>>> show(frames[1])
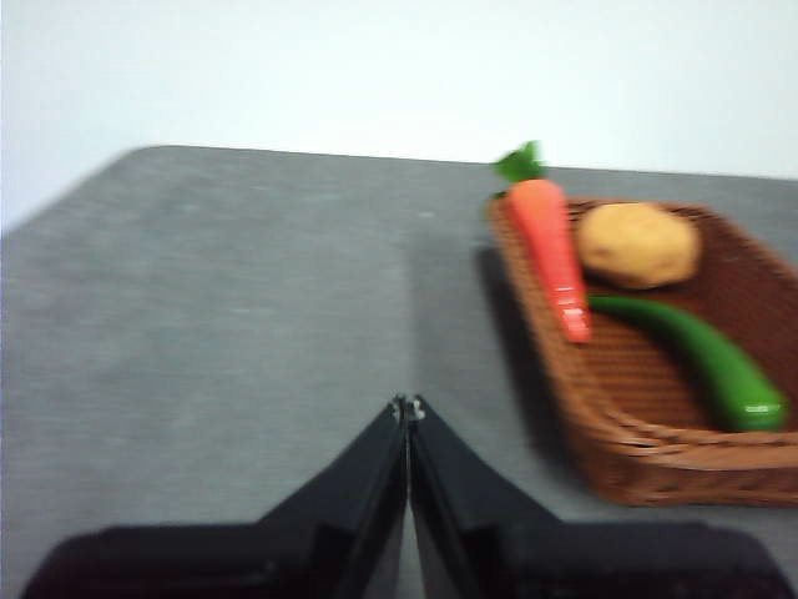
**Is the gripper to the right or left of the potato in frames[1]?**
Left.

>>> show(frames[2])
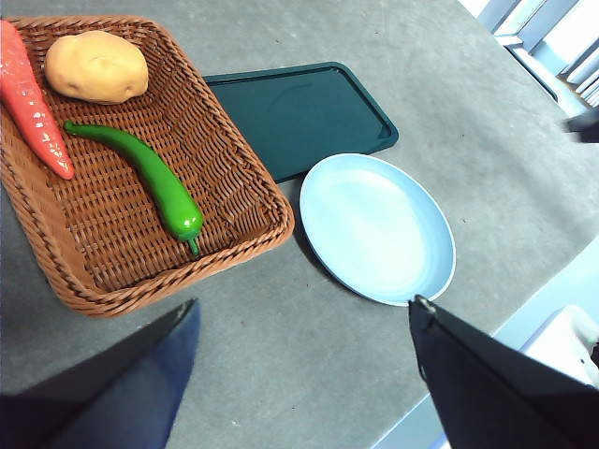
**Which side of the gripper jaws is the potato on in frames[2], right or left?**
Left.

